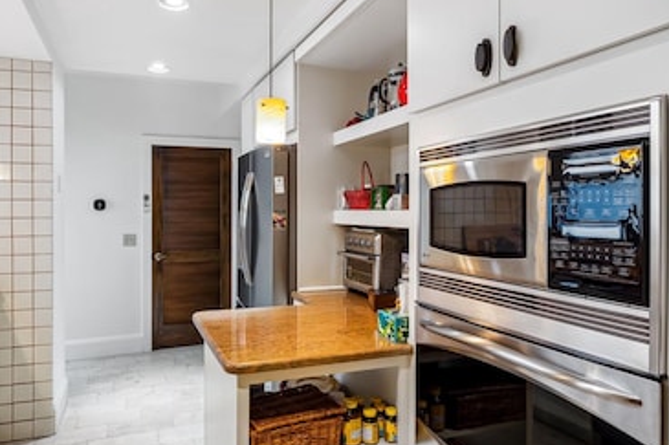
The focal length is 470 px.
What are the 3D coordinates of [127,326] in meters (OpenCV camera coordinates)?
(-2.01, 1.00, 4.38)

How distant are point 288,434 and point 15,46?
2.56 metres

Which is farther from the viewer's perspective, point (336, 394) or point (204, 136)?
point (204, 136)

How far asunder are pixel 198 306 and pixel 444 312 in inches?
144

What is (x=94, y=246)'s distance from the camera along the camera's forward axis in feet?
13.9

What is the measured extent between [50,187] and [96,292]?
5.82ft

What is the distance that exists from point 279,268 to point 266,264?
148mm

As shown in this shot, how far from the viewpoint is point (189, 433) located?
2903 mm

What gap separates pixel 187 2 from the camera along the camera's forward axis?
2.23 metres

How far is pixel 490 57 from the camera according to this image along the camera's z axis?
1265 mm

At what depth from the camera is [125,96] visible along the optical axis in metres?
4.27

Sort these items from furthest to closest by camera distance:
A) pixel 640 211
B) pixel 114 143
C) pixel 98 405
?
pixel 114 143 > pixel 98 405 > pixel 640 211

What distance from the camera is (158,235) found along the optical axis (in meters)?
4.47

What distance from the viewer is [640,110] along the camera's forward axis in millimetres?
940

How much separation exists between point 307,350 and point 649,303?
3.02ft

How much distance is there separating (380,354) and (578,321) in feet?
2.18

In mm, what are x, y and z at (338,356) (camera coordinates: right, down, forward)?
(1, 414, 1482)

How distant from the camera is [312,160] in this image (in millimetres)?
2579

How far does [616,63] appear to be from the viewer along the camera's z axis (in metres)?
1.00

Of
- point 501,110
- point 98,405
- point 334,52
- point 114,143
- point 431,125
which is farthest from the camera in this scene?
point 114,143

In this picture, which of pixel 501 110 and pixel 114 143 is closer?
pixel 501 110

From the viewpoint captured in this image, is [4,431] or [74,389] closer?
[4,431]

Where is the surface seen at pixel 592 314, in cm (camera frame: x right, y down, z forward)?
(53, 19, 104)
